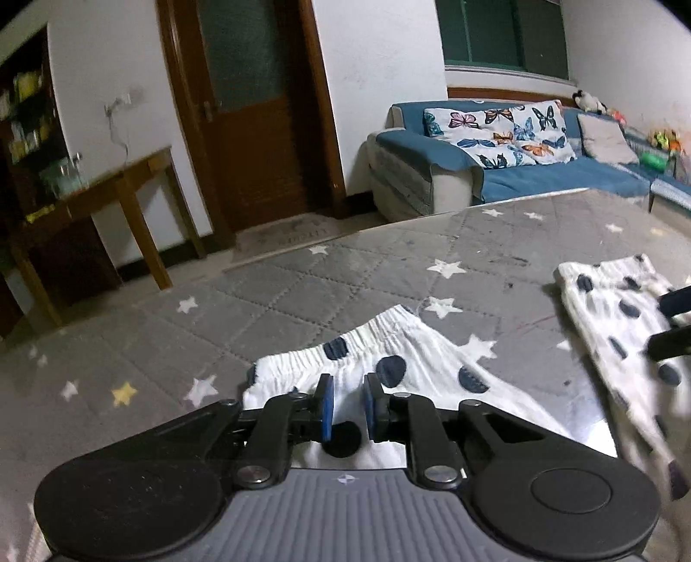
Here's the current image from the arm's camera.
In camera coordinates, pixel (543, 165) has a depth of 1559 mm.
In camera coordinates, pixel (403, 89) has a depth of 1633 mm.
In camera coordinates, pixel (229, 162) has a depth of 1860 mm.
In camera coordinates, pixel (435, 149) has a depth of 1149 mm.
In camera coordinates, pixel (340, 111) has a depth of 1653 mm.
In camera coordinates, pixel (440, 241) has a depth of 295 mm.
